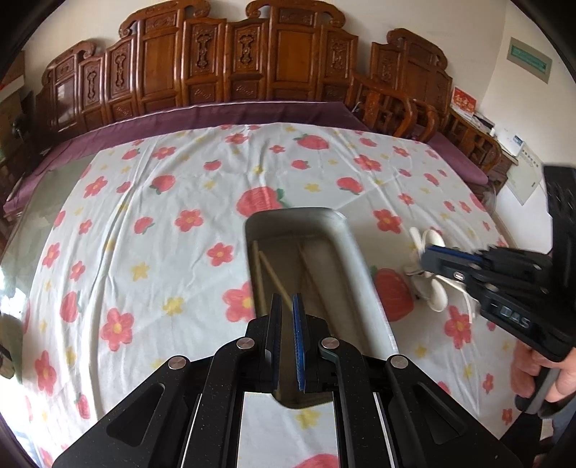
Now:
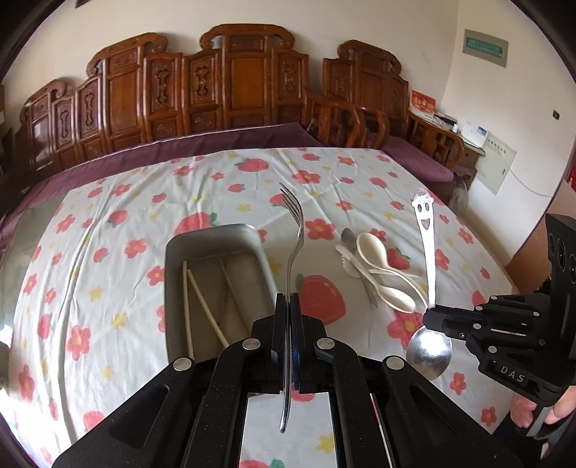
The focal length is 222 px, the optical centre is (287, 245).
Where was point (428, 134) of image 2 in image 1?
[468, 134]
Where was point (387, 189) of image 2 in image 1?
[440, 187]
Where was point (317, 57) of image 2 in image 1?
[365, 39]
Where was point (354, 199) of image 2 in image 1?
[414, 193]
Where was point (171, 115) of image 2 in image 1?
[211, 81]
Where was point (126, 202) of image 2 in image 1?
[172, 167]
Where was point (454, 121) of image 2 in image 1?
[492, 125]
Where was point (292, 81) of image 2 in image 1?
[340, 60]
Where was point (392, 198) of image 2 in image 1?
[444, 197]
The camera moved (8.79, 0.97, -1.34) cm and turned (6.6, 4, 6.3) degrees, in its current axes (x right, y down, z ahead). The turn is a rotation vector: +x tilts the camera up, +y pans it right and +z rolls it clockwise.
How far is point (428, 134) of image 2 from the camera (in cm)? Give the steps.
Same point in image 1: (468, 134)
Lens distortion: too large to triangulate
Depth by eye ≈ 112.2 cm
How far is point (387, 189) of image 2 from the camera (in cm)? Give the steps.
Same point in image 1: (440, 187)
Lens distortion: too large to triangulate
Depth by eye ≈ 51.3 cm
